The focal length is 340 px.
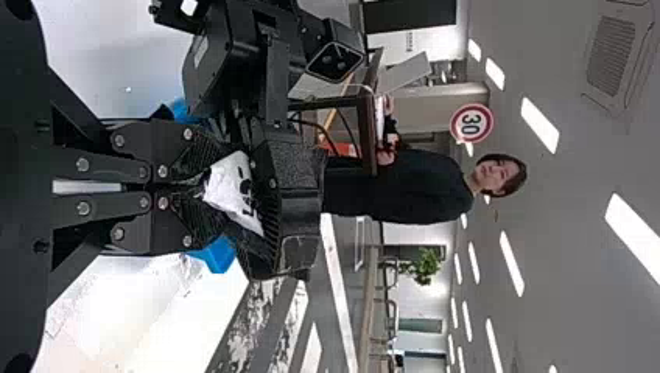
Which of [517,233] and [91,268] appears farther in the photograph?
[517,233]

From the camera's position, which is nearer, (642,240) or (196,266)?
(196,266)

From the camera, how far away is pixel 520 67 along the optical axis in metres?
4.87

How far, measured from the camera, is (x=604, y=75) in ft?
9.65

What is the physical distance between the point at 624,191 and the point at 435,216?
2.22m

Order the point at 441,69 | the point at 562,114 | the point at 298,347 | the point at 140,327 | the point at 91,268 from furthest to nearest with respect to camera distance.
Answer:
the point at 441,69 → the point at 562,114 → the point at 298,347 → the point at 140,327 → the point at 91,268

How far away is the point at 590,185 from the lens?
3.25 metres

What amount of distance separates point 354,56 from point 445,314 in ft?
33.90

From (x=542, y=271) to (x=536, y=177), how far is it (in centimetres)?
125.5

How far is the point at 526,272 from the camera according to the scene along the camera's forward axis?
5.02m

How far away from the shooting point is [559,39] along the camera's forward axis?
3745mm

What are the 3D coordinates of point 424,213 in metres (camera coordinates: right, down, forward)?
(0.419, 0.136, 1.594)

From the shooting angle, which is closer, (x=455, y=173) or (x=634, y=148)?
(x=455, y=173)

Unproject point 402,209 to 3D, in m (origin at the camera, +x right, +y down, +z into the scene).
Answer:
(0.316, 0.114, 1.598)

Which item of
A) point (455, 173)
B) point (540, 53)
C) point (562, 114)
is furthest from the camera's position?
point (540, 53)

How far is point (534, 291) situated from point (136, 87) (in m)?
5.54

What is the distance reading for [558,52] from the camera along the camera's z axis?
377.9cm

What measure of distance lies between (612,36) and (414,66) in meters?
2.40

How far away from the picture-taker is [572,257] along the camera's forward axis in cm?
368.7

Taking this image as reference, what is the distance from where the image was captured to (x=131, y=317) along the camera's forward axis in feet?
1.34

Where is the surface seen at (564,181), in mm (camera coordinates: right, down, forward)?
(2588, -45, 3792)

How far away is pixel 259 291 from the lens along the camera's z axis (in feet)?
8.17

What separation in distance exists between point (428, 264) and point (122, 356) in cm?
962.0
